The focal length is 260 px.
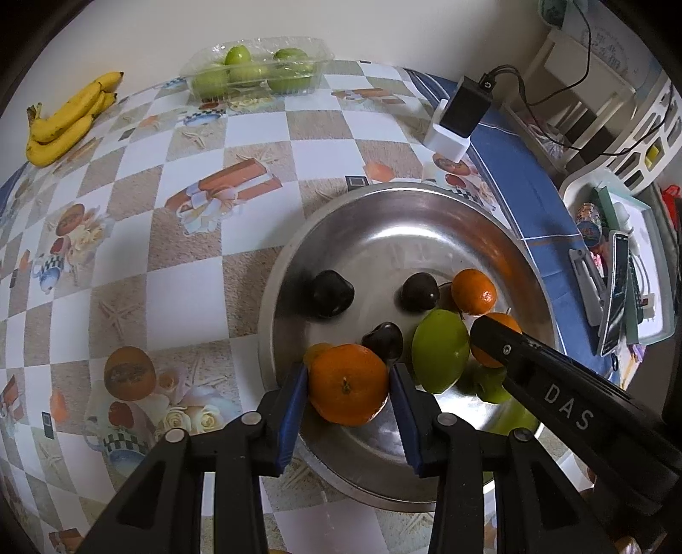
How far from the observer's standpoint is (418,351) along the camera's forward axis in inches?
6.20

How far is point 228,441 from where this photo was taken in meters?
0.06

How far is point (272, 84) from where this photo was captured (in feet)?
0.75

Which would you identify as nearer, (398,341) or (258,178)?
(398,341)

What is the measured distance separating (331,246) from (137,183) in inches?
8.33

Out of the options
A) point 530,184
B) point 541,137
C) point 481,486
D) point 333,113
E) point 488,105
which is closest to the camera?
point 481,486

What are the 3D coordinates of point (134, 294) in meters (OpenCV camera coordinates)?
(-0.163, -0.004, 0.154)

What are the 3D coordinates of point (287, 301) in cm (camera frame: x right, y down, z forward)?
(-3.5, 0.1, 15.2)

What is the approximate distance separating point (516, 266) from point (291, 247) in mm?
193

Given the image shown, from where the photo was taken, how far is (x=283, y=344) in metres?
0.14

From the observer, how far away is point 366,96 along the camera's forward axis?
276 millimetres

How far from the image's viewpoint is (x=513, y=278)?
203mm

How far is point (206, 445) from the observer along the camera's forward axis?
0.07 m

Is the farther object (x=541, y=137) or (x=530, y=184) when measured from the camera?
(x=541, y=137)

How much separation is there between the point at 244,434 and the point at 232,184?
0.20 m

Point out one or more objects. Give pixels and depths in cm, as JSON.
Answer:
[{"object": "desk", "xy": [179, 298], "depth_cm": 16.1}, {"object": "steel bowl", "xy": [529, 272], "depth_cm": 19.3}]

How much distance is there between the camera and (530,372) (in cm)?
7.2

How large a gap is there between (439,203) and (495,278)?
3.38 inches
